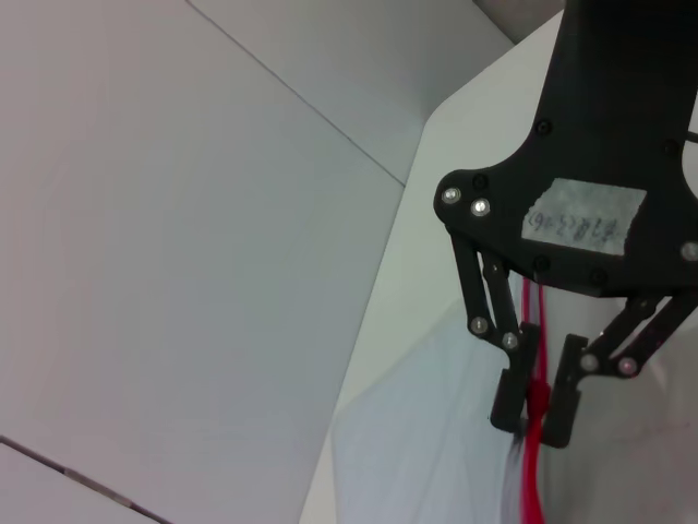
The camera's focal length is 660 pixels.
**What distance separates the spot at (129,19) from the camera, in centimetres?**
approximately 55.9 centimetres

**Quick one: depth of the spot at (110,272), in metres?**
approximately 0.508 metres

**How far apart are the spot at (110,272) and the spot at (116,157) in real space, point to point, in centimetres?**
approximately 9.3 centimetres

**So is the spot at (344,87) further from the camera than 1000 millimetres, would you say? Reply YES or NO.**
NO

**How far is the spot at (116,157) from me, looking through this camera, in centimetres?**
approximately 52.8 centimetres

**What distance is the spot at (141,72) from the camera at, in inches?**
approximately 21.9 inches

